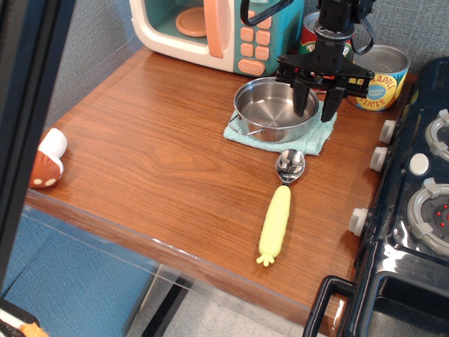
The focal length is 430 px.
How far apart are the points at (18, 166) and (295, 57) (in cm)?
36.1
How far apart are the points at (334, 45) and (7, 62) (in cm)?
34.7
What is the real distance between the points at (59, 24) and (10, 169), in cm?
5.7
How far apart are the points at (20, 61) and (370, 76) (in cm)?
37.7
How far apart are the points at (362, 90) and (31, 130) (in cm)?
37.7
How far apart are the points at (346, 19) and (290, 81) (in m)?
0.097
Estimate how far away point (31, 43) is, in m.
0.148
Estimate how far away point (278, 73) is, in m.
0.477
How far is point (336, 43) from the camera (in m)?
0.424
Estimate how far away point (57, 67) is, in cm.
16.1
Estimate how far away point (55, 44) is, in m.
0.156
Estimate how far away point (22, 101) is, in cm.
15.5
